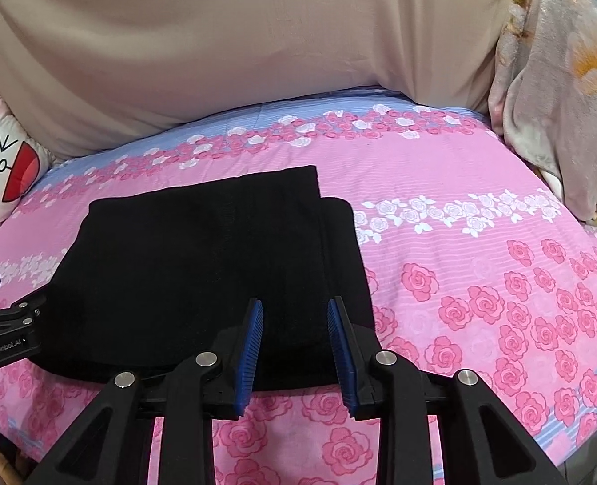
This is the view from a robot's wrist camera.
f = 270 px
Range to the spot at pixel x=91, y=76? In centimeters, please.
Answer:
~37.0 centimeters
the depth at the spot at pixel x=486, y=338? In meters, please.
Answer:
~0.170 meters
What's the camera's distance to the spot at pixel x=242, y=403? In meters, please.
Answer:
~0.066 meters
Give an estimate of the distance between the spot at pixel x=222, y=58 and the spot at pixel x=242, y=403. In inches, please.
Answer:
~20.3 inches
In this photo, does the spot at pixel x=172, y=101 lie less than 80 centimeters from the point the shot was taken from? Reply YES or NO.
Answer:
YES
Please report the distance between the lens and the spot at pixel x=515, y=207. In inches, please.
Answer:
~10.8 inches
